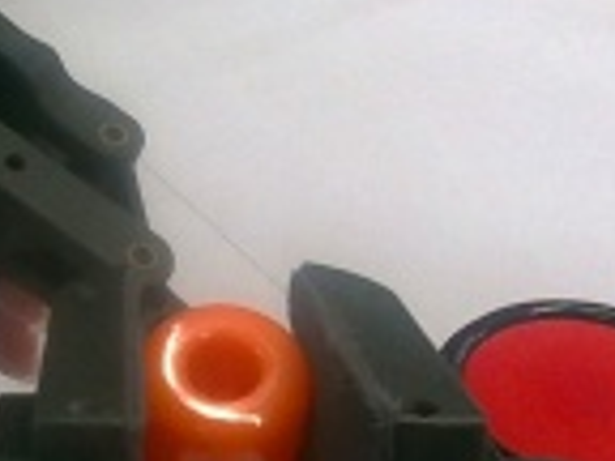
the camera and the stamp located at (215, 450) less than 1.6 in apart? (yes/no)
No
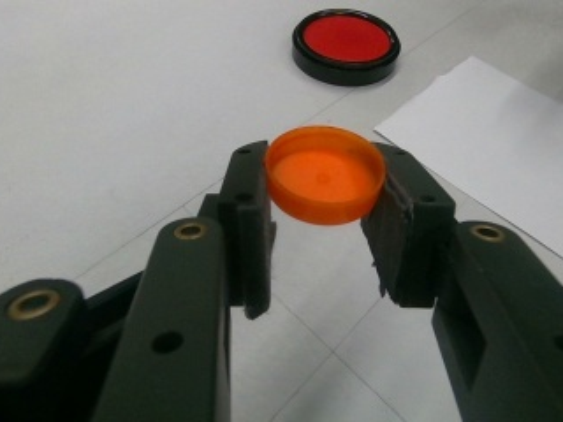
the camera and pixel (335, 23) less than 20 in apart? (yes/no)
Yes
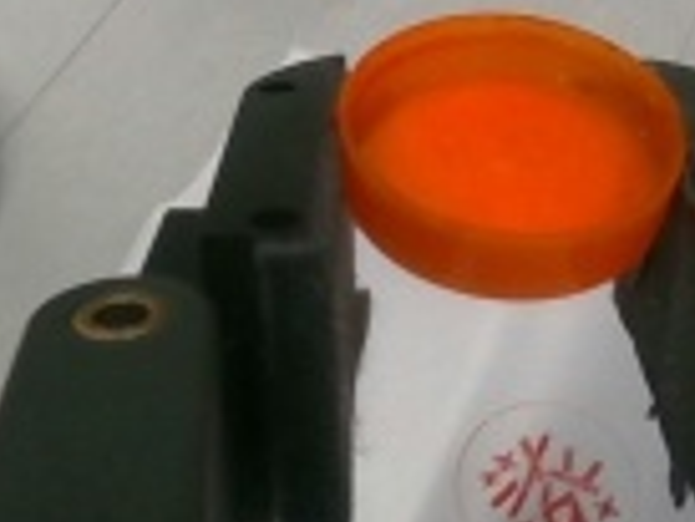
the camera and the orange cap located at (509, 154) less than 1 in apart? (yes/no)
No
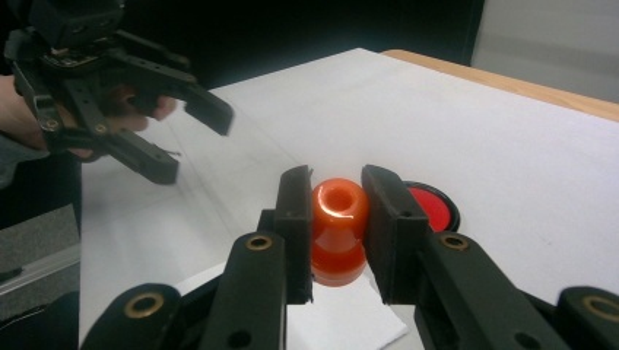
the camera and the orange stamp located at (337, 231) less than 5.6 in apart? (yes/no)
Yes
